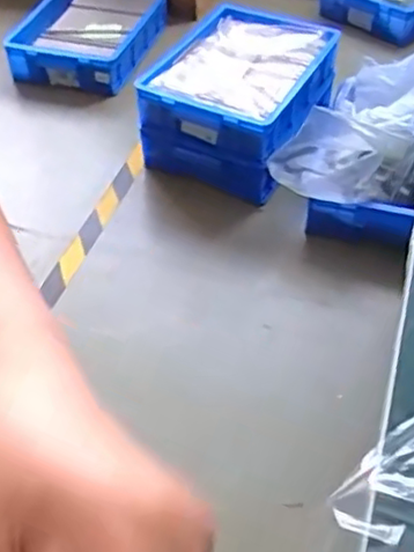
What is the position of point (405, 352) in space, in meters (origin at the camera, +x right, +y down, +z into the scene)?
(0.085, 0.031, 0.313)

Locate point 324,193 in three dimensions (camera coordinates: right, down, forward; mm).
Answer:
(215, -153, 1302)

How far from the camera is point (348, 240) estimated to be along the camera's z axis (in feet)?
4.490

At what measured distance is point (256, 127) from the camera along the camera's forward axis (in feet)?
4.355

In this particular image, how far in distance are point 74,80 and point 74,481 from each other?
169.5 cm

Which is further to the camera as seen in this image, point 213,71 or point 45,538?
point 213,71

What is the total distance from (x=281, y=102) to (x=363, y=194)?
258mm

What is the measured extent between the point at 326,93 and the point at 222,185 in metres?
0.331

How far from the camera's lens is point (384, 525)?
0.257m

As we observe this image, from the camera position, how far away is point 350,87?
152.2cm

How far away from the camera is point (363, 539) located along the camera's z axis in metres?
0.257

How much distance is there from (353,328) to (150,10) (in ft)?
3.721

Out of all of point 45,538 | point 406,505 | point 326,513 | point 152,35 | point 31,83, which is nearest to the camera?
point 45,538

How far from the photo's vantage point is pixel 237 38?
1.568m

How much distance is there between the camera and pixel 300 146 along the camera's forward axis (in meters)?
1.337

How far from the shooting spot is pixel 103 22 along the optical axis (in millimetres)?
1822

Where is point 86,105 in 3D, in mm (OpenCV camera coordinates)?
(-311, -439, 1793)

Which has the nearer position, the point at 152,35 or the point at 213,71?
the point at 213,71

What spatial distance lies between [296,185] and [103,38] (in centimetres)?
78.6

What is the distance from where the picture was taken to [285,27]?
59.65 inches

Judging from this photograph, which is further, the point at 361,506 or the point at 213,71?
the point at 213,71

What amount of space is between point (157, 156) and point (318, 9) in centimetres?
73.1

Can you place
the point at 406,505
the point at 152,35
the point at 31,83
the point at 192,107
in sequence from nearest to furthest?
the point at 406,505 < the point at 192,107 < the point at 31,83 < the point at 152,35
